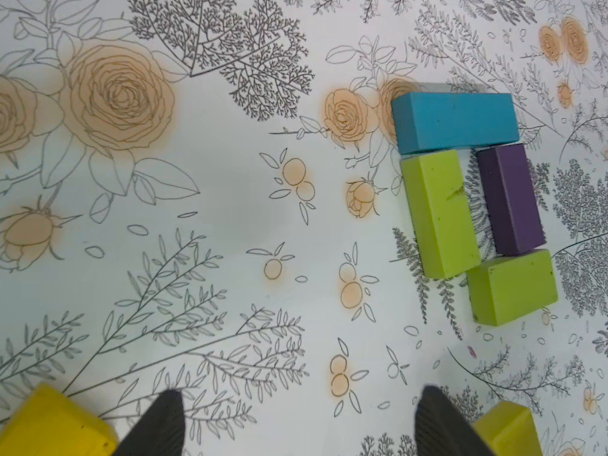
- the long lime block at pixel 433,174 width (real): 3.2 cm
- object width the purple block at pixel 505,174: 3.0 cm
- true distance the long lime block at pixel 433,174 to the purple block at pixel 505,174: 6.1 cm
